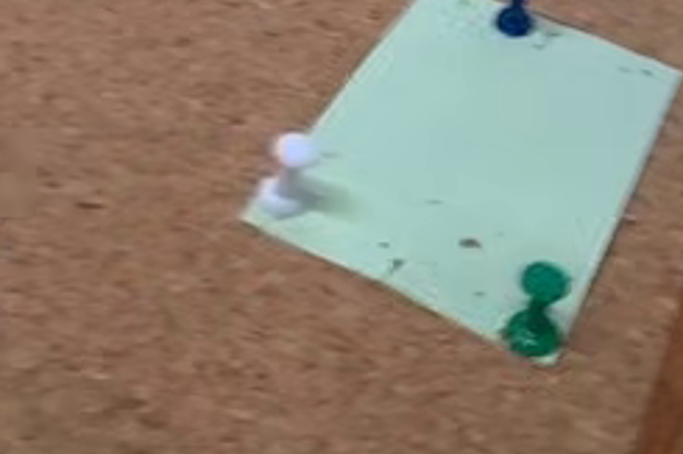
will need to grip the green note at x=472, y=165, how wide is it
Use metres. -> 0.050 metres
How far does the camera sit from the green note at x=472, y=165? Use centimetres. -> 17.8 centimetres
